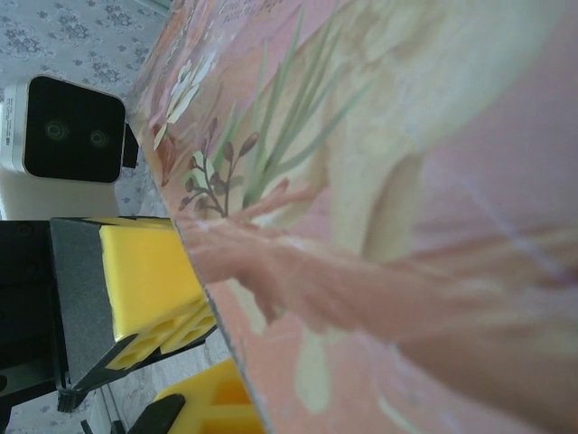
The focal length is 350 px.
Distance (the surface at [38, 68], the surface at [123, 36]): 0.16m
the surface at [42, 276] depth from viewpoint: 0.12m
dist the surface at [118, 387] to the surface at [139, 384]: 0.11m
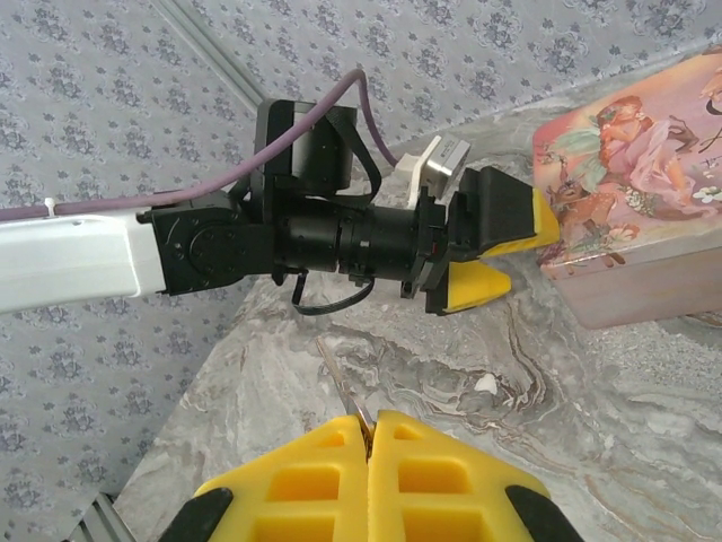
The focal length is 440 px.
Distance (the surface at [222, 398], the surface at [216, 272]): 0.42m
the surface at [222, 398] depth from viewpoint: 0.63m
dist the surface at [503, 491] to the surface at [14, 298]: 0.28m
